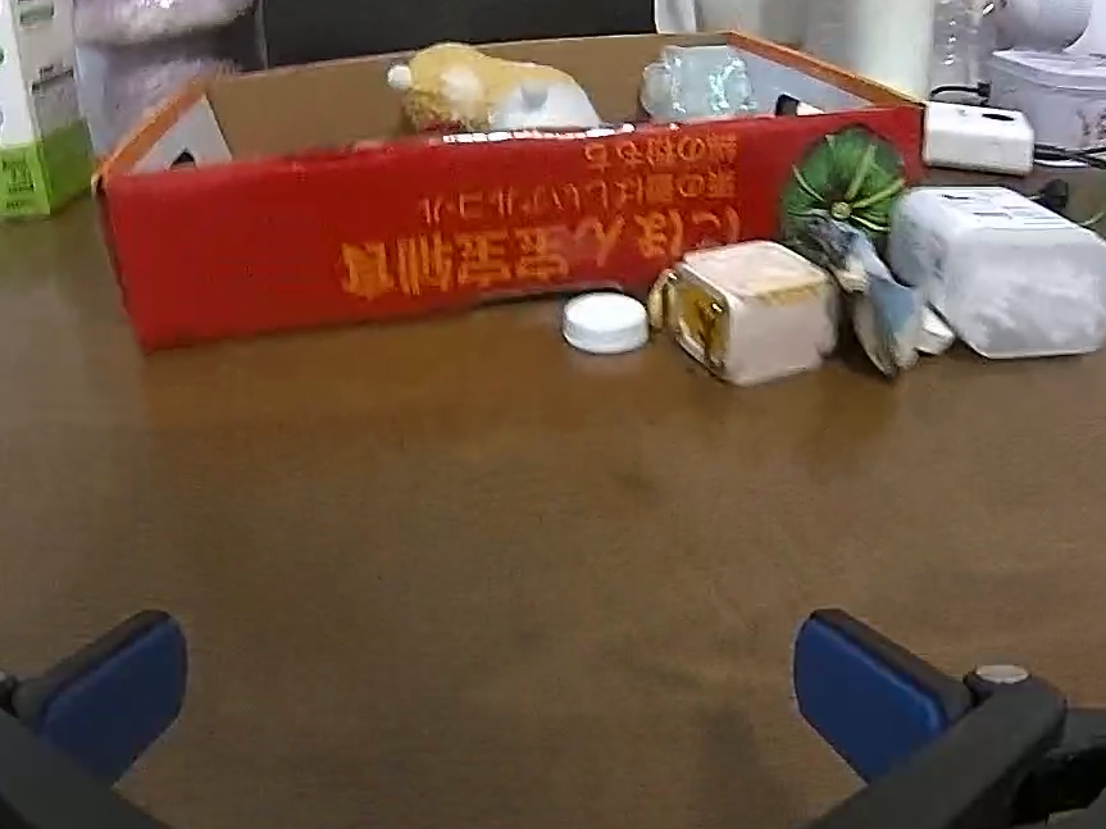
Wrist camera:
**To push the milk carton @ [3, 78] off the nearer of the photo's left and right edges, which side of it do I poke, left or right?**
right

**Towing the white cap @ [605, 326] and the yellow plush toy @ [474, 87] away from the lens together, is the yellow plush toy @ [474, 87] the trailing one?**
no

